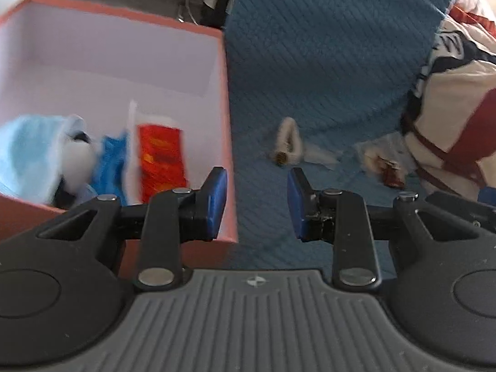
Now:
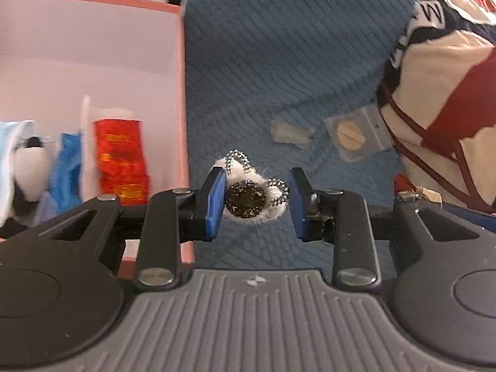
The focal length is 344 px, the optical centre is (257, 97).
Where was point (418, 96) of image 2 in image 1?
[439, 121]
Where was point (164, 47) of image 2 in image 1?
[203, 69]
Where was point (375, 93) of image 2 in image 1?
[399, 122]
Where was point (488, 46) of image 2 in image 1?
out of view
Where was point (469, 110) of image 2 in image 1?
[487, 131]
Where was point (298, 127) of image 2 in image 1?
[326, 150]
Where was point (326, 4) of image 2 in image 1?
[354, 34]
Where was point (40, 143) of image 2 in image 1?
[87, 139]
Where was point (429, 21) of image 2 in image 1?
[449, 52]
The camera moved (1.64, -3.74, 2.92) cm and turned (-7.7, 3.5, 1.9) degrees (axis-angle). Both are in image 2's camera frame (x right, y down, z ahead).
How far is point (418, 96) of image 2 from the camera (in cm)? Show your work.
In image 1: (439, 121)
Lens distortion: too large to triangulate
Estimated depth ≈ 50.2 cm
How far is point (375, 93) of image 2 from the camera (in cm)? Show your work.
In image 1: (399, 122)
Lens distortion: too large to triangulate
Estimated depth ≈ 58.6 cm
